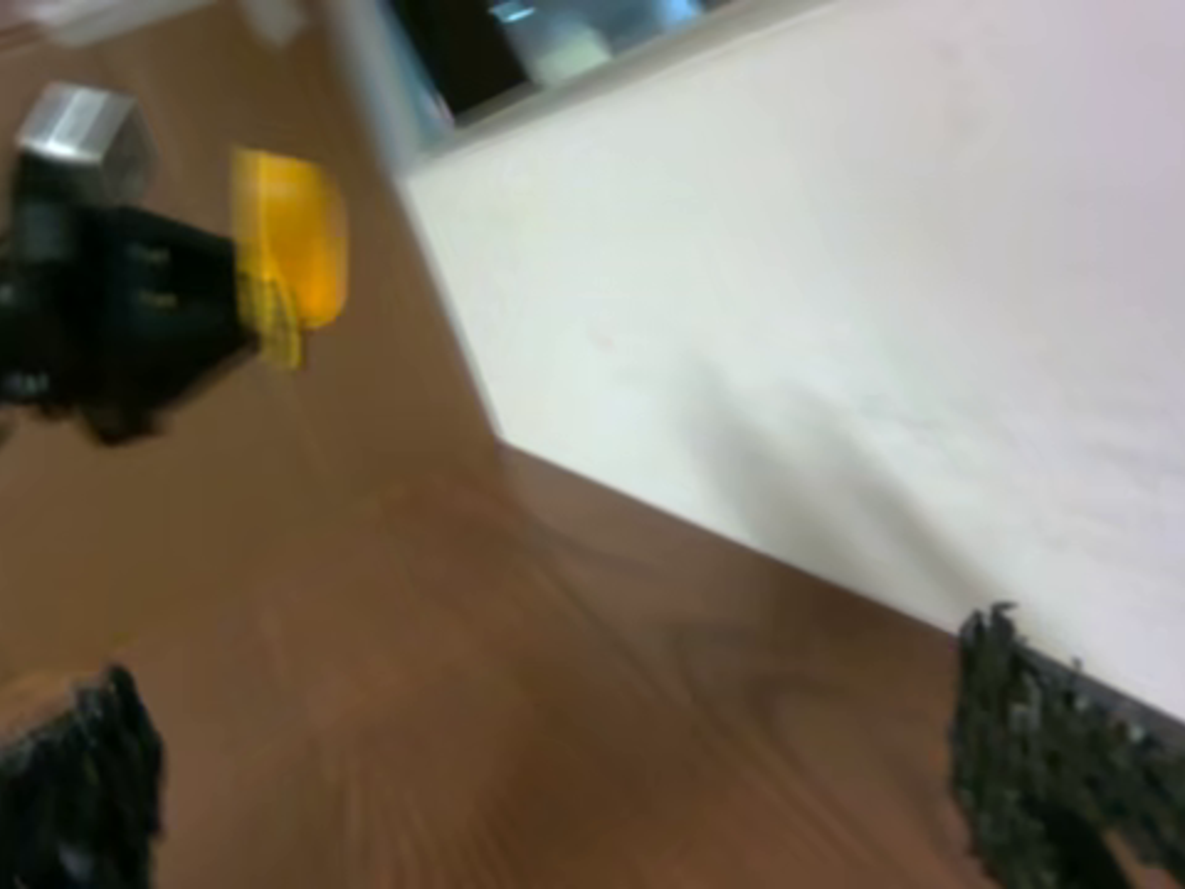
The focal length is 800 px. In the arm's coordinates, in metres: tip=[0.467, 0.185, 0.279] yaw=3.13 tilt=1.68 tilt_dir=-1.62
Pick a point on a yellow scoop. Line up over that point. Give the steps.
Yellow scoop: at (290, 218)
Spot straight below the gripper: below the image
Error right in the image: about -0.062 m
Error up in the image: about 0.206 m
Image right, in the arm's axes = (cos(yaw), sin(yaw)) = (cos(3.13), sin(3.13)) = (-1.000, 0.012)
Image up, in the arm's axes = (-sin(yaw), cos(yaw)) = (-0.012, -1.000)
Move = error right * image right + error up * image up = -0.062 * (-1.000, 0.012) + 0.206 * (-0.012, -1.000) = (0.060, -0.207) m
Target = tip + move = (0.467, 0.185) + (0.060, -0.207) = (0.527, -0.022) m
Distance to move = sqrt(0.060^2 + (-0.207)^2) = 0.216 m
Lined up before moving (within 0.02 m)? 0.216 >= 0.02, so no
